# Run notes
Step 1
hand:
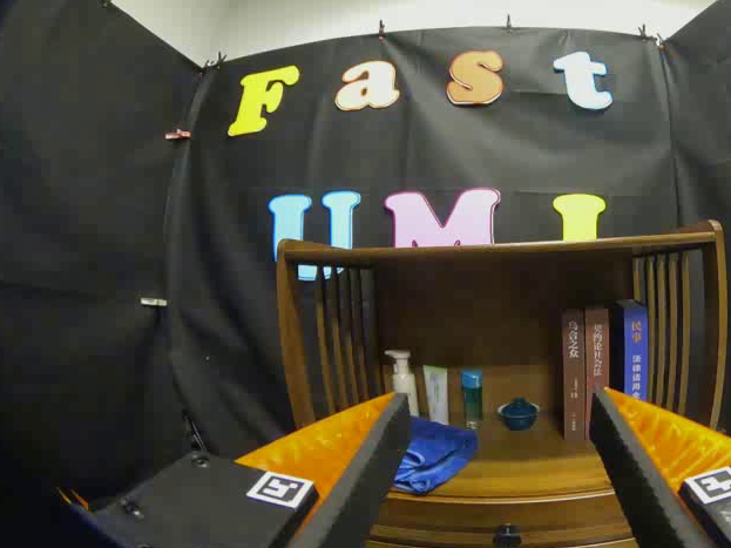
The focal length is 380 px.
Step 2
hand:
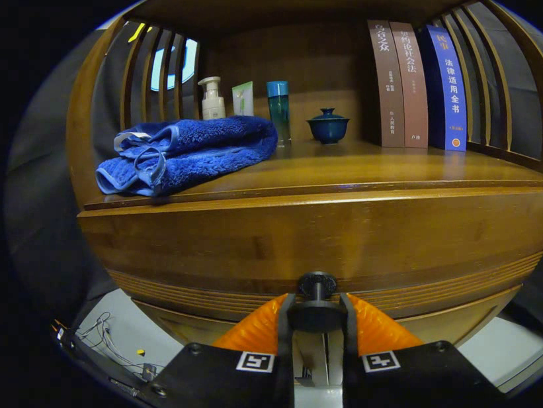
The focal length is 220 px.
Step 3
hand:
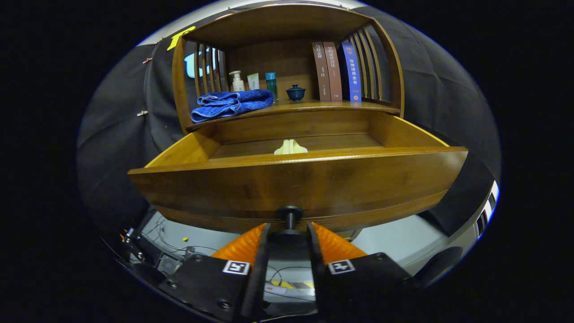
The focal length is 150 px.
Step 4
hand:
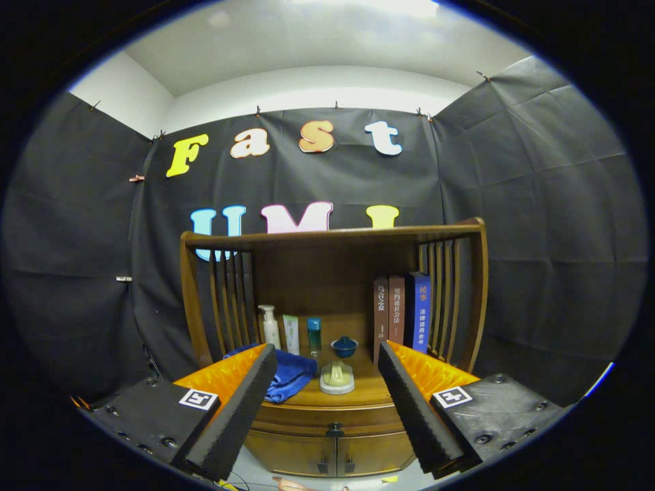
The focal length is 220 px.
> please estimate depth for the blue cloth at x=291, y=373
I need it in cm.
~38.1 cm
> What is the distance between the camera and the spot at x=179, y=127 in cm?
~111.5 cm
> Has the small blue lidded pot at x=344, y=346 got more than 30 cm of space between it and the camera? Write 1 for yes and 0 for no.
1
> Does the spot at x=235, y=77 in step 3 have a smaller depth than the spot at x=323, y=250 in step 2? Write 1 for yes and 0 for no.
0
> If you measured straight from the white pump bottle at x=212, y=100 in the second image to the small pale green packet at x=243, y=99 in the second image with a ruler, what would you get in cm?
~6.1 cm
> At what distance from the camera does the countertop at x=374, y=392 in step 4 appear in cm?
~35.6 cm
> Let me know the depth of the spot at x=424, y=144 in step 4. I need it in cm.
~107.2 cm
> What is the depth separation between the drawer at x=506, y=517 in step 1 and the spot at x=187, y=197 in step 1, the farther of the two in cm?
~93.7 cm
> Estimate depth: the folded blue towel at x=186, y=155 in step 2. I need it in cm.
~17.0 cm
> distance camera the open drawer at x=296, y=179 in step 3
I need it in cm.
~12.7 cm
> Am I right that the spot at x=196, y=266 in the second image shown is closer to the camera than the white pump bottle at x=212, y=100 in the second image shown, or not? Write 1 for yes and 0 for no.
1
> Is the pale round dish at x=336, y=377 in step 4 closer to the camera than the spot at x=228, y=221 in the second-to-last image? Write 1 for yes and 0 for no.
0
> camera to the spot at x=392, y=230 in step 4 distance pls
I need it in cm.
~32.1 cm
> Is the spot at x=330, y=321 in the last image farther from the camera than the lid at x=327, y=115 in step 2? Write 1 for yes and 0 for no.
1
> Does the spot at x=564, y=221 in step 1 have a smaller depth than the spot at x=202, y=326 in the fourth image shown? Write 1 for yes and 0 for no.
0
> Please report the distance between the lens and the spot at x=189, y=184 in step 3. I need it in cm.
~13.7 cm
